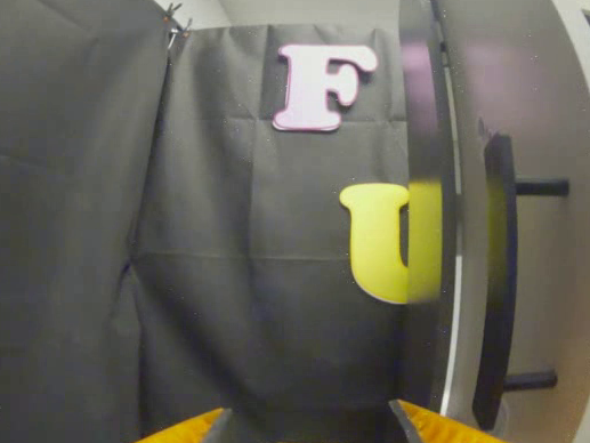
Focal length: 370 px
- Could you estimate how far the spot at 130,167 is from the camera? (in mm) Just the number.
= 878
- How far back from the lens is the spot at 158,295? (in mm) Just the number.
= 870
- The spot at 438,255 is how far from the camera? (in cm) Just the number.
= 38.0
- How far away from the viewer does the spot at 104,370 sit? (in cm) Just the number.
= 72.3
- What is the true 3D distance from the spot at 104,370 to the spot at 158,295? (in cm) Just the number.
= 26.4
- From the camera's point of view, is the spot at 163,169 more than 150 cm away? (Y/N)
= N
